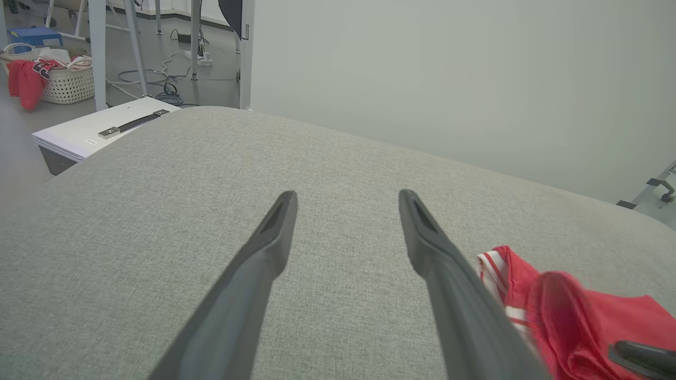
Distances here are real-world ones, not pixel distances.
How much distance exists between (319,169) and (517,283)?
24.4cm

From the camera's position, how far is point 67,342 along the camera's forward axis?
0.150 meters

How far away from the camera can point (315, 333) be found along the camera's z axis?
18.8cm

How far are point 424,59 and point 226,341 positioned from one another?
0.669 meters

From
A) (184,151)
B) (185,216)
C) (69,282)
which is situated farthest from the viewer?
(184,151)

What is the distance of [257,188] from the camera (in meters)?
0.290

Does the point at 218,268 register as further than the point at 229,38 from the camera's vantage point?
No

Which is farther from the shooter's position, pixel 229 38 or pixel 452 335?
pixel 229 38

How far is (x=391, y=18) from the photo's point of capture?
1.832 feet

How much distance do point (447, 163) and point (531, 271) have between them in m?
0.268

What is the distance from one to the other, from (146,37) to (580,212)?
2677mm

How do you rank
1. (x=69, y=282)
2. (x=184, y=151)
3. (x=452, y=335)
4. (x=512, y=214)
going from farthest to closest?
(x=512, y=214) > (x=184, y=151) > (x=69, y=282) > (x=452, y=335)

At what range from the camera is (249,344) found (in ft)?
0.209

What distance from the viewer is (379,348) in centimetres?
18.9

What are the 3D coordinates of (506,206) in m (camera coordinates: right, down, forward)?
(0.248, 0.037, 0.371)

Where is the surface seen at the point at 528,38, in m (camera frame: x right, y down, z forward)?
(0.416, -0.311, 0.541)

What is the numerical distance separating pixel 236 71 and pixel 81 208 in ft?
5.739

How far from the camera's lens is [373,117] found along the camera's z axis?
2.288ft

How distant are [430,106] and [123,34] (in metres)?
2.399

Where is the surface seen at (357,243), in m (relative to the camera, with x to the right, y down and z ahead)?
(0.021, 0.062, 0.257)

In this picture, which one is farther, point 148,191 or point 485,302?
point 148,191

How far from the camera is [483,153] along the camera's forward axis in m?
0.709

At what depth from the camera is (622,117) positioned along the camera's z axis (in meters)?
0.603
